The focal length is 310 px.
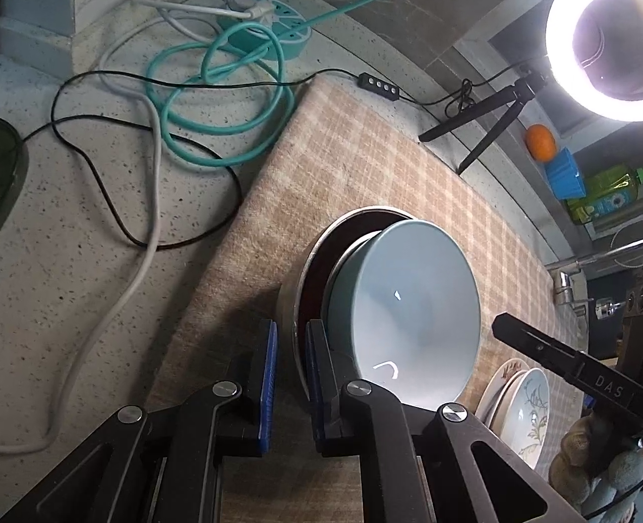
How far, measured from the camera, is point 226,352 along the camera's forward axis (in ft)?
0.616

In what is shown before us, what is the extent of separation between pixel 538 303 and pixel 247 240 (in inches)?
20.14

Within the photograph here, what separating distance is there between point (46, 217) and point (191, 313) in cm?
14.2

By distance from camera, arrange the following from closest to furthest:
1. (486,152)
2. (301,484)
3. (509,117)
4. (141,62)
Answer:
(301,484) < (141,62) < (509,117) < (486,152)

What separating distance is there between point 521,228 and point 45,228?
2.450 feet

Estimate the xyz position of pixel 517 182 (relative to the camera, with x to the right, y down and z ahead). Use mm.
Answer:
(404, -153, 525)

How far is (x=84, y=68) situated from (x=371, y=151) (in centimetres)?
30.4

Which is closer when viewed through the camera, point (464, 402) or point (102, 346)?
point (102, 346)

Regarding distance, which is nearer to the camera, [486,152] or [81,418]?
[81,418]

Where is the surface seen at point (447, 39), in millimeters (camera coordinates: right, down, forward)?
(198, -323, 345)

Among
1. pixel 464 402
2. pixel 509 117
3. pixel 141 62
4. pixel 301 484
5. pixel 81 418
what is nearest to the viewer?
pixel 81 418

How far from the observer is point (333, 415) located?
0.074 metres

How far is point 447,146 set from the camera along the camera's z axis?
46.1 cm

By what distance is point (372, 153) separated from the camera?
0.999ft

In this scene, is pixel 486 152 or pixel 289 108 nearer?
pixel 289 108

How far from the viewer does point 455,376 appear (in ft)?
0.536

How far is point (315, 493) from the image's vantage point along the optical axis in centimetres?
19.6

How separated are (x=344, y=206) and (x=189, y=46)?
24.7cm

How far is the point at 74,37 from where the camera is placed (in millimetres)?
150

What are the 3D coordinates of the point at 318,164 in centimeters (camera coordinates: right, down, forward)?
(-0.2, -8.4, 26.2)

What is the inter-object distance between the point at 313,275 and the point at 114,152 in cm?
19.9

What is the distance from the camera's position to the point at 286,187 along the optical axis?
23.4cm

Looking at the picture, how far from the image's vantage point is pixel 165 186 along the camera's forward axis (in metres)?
0.220
